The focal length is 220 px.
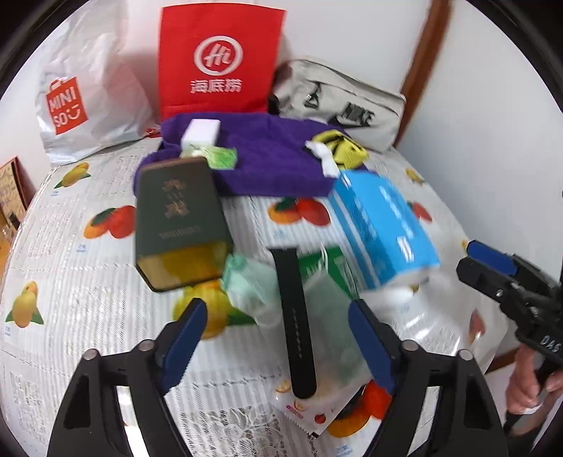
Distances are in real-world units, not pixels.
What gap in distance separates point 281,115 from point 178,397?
533 mm

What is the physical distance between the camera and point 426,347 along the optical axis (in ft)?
0.63

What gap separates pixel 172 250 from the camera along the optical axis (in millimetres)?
141

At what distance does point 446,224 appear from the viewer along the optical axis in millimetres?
358

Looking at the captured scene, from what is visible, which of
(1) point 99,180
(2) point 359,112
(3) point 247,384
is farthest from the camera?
(2) point 359,112

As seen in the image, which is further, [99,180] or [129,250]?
[99,180]

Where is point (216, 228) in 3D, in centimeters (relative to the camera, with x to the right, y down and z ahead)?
(-4.7, -1.2, 15.9)

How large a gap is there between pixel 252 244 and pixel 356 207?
128 mm

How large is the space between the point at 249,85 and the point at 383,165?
34.4cm

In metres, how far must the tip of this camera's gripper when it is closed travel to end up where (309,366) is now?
0.07

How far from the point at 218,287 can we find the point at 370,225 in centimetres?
16.8

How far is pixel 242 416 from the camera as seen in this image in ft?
0.43

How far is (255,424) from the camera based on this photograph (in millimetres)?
127

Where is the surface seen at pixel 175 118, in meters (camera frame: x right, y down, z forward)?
(-0.189, -0.231, 0.316)

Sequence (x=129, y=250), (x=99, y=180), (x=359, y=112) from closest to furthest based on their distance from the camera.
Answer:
(x=129, y=250), (x=99, y=180), (x=359, y=112)

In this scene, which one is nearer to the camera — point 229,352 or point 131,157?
point 229,352

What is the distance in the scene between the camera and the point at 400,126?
599 mm

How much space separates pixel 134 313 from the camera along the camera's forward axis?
160mm

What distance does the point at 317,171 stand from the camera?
33.3 centimetres

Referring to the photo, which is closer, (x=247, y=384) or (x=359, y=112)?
(x=247, y=384)

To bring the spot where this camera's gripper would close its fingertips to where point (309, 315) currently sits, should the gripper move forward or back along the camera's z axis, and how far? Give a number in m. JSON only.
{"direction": "forward", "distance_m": 0.042}

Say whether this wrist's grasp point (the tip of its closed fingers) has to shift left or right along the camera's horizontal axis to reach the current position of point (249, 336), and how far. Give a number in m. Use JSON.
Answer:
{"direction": "left", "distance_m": 0.025}

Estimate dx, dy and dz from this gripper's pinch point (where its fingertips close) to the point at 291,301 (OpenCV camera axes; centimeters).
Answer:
(1.1, 1.3, 4.2)

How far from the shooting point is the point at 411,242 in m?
0.20

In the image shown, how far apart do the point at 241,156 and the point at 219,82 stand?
0.582ft

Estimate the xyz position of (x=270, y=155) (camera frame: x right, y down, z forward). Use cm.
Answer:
(-1.4, -14.9, 34.3)

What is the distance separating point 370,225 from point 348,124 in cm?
32.0
